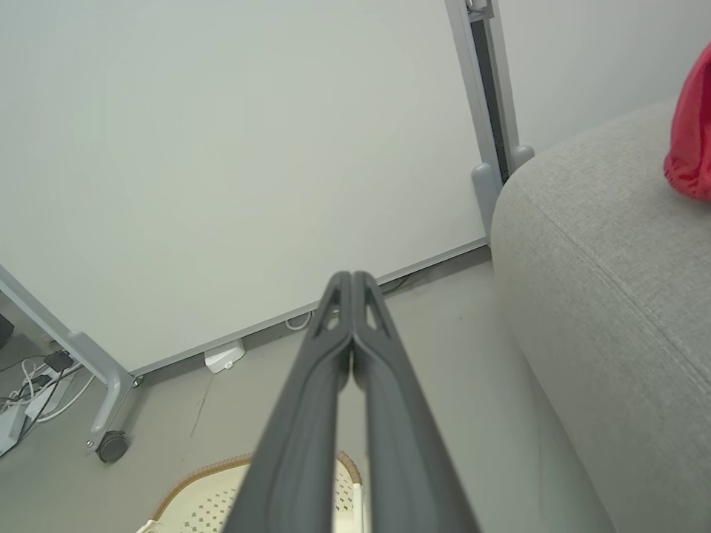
Let me check the distance from the seat at (662, 310) to the spot at pixel (306, 250). approx. 602 mm
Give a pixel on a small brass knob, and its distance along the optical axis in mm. This image doesn't seem to have a small brass knob in it.
